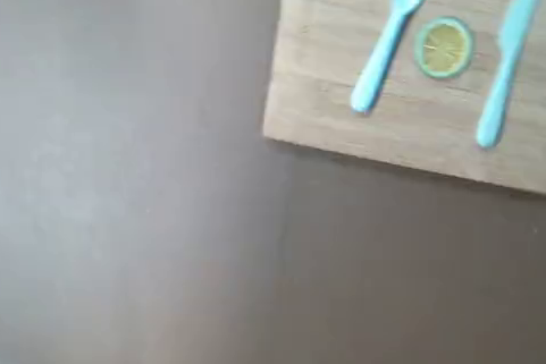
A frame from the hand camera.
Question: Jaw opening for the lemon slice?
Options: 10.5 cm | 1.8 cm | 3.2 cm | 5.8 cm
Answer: 5.8 cm

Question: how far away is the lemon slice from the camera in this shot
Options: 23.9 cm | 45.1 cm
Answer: 45.1 cm

